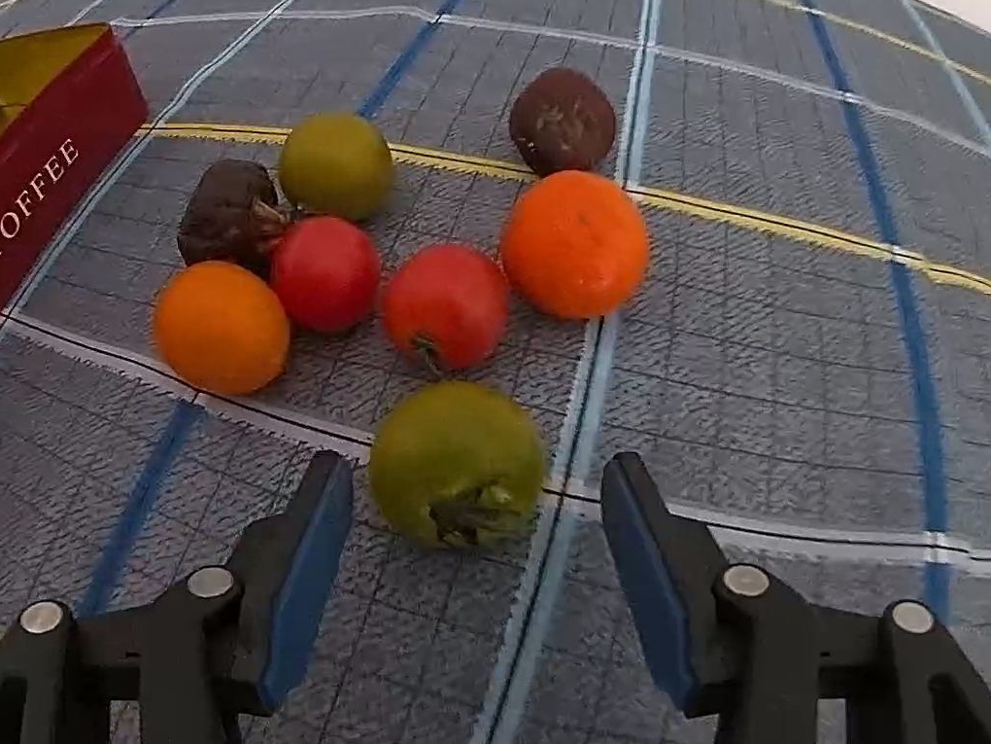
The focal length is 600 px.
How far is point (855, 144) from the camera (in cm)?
21.5
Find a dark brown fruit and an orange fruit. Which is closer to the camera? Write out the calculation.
Dark brown fruit: at (563, 124), depth ≈ 18.6 cm
Orange fruit: at (573, 242), depth ≈ 14.7 cm
Depths: 14.7 < 18.6
Answer: orange fruit
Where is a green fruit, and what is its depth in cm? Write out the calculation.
Location: (455, 457)
Opposite edges: (369, 463), (544, 463)
Span in the image = 544 - 369 = 175 px
True span ≈ 3.4 cm
Distance from the camera = focal length * true span / span in the image = 600 * 3.4 / 175 = 11.7 cm
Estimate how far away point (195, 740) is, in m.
0.05
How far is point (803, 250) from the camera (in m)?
0.18
